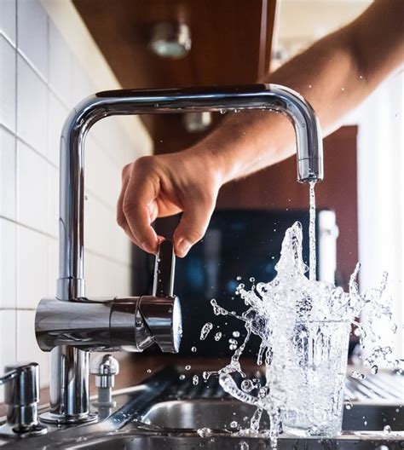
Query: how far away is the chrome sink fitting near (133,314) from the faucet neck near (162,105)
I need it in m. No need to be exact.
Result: 0.21
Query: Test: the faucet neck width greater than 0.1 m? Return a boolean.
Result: True
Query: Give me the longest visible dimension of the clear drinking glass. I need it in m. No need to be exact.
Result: 0.11
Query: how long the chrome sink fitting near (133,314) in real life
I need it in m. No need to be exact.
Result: 0.37
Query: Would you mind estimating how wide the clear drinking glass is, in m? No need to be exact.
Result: 0.06
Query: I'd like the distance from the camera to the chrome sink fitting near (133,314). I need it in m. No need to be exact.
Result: 1.06
